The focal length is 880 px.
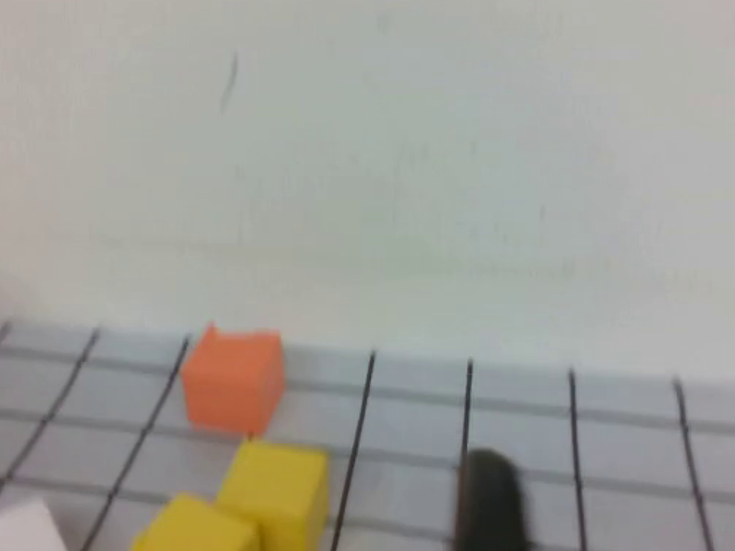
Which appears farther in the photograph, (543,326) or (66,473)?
(543,326)

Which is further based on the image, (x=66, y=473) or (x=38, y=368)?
(x=38, y=368)

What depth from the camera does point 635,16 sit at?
33.9cm

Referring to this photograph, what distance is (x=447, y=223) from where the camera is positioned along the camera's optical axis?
0.40 m

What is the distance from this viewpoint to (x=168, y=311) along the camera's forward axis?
0.45 meters

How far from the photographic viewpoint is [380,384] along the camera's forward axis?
0.42 m

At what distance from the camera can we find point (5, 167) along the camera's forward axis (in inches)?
16.17

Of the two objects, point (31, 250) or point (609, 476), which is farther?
point (31, 250)

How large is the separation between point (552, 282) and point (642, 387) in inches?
2.75

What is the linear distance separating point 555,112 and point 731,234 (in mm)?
96

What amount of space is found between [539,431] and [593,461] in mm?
27

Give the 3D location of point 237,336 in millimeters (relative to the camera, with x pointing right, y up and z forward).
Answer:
(-58, -28, 394)

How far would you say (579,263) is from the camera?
40.4 centimetres

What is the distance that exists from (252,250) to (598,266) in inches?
6.30

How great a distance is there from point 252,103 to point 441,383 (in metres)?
0.16

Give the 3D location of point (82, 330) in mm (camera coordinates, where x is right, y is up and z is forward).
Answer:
(-147, -29, 451)

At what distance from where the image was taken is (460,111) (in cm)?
36.8

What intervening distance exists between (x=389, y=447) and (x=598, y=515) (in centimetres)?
9.0

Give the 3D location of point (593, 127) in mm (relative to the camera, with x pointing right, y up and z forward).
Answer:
(92, 61, 366)

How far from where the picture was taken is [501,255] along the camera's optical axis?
0.41 meters

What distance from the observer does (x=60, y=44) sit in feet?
1.22
